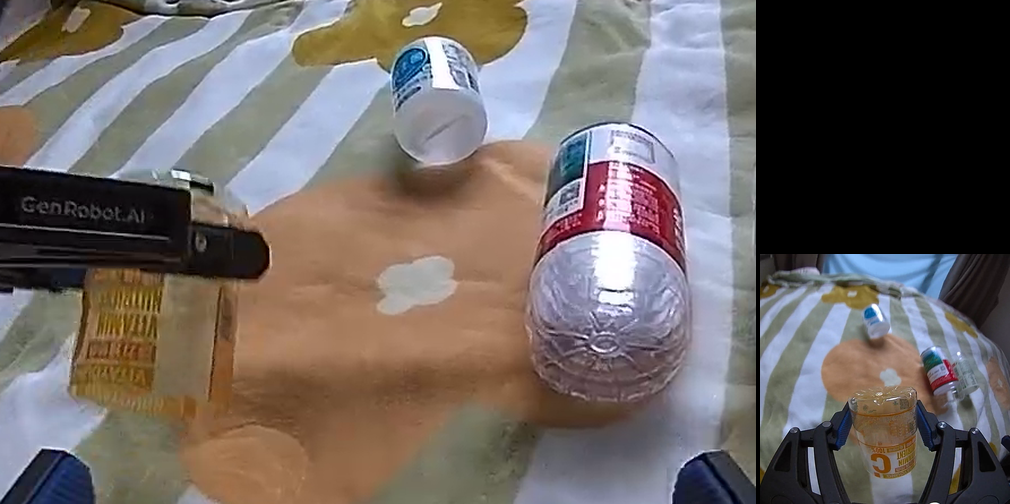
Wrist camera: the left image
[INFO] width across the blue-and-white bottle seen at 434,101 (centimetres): 5.8
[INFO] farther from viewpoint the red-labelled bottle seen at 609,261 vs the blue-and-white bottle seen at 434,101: blue-and-white bottle
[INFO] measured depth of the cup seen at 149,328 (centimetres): 21.6
